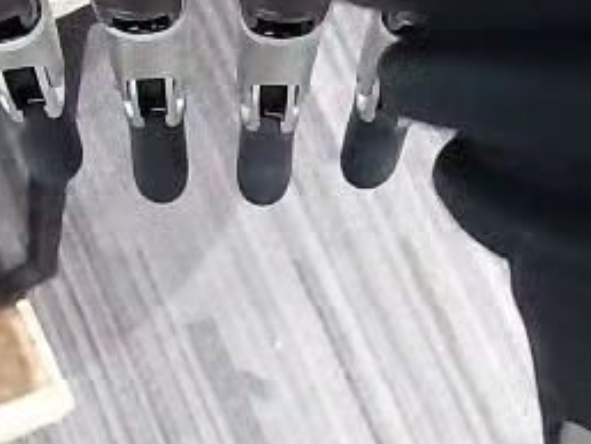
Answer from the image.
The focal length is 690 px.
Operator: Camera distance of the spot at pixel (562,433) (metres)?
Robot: It's about 0.091 m away.
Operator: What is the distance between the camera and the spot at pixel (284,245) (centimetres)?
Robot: Approximately 65.5 cm.
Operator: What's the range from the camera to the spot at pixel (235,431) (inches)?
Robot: Approximately 22.7 in.
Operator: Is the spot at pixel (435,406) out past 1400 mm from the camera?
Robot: no
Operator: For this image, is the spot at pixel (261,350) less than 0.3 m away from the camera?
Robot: no
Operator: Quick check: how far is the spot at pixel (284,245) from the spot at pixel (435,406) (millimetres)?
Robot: That's roughly 205 mm.
